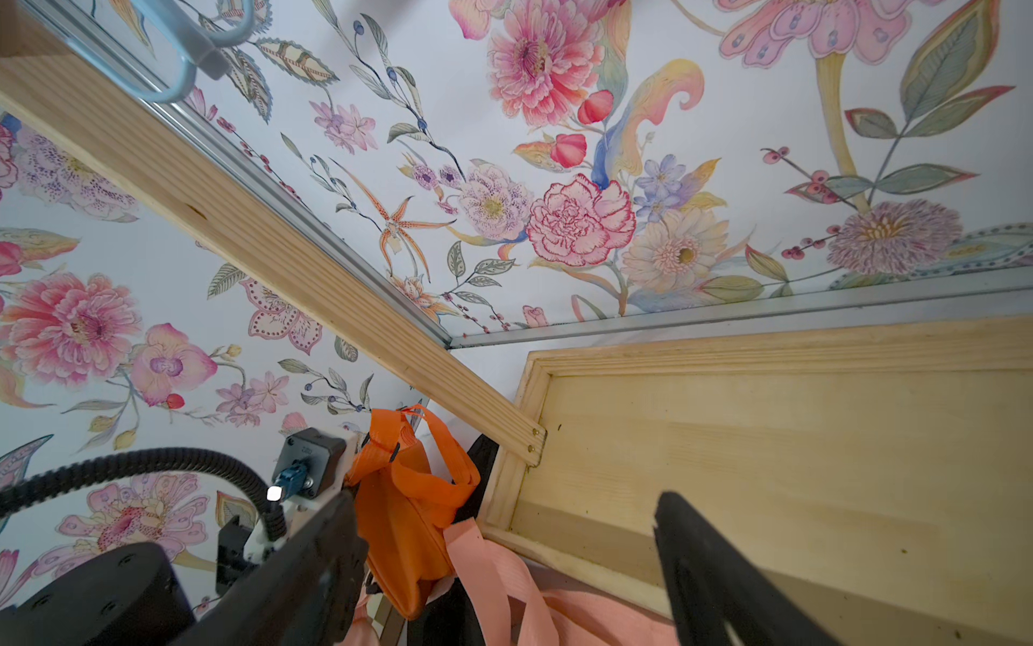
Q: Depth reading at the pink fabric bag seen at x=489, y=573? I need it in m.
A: roughly 0.355 m
